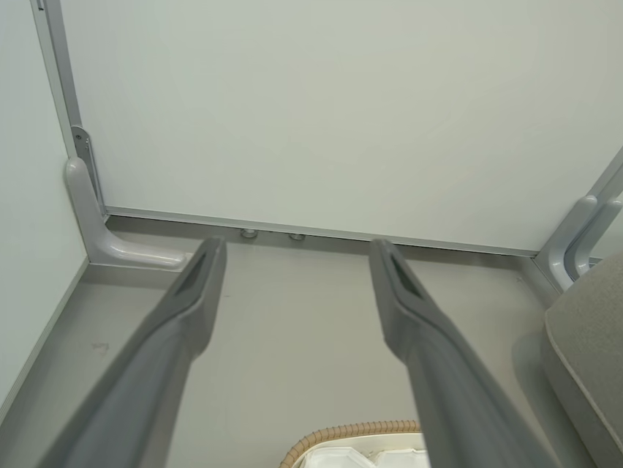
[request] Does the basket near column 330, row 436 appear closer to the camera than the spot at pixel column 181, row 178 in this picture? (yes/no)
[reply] Yes.
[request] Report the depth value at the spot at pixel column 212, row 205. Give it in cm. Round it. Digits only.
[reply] 66
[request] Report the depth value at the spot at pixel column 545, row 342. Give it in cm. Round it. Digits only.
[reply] 59
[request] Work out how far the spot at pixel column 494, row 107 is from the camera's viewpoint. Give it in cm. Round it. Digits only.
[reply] 59
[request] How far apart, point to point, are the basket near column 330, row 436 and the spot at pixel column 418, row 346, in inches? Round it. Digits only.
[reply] 13
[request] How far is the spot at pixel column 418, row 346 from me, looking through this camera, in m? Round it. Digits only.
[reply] 0.08
